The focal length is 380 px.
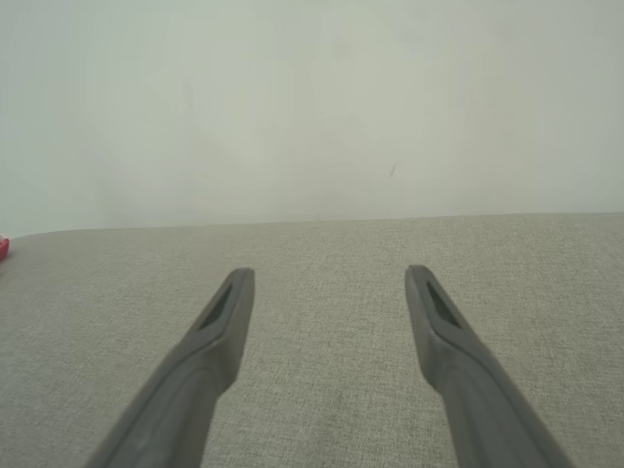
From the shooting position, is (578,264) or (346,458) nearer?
(346,458)

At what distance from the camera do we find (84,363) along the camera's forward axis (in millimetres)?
245

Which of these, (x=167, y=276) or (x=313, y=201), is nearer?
(x=167, y=276)

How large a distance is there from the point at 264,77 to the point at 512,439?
1.702ft

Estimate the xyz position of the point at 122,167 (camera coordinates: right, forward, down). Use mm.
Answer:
(-308, 650, -108)

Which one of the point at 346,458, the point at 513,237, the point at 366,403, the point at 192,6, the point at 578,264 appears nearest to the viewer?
the point at 346,458

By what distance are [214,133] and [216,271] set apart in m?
0.307

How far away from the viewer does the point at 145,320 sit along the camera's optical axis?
275 mm

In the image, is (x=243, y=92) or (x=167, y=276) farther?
(x=243, y=92)

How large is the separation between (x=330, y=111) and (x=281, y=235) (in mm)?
210

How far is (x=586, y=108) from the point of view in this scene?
0.400m

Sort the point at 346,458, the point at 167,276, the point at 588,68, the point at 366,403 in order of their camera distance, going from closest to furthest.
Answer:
the point at 346,458, the point at 366,403, the point at 167,276, the point at 588,68

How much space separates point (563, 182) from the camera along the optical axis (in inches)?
17.23

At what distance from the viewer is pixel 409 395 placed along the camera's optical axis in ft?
0.564

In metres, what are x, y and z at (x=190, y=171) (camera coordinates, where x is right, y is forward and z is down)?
(-0.187, 0.611, -0.096)

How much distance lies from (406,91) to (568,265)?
0.299 metres

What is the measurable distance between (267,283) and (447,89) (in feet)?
1.062

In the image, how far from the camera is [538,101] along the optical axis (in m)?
0.415

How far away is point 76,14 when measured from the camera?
0.560 meters

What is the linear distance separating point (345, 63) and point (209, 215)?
319mm

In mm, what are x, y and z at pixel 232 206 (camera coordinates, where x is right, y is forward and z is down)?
(-124, 613, -43)

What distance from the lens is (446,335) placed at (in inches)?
3.15

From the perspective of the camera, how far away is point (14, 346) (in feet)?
0.921
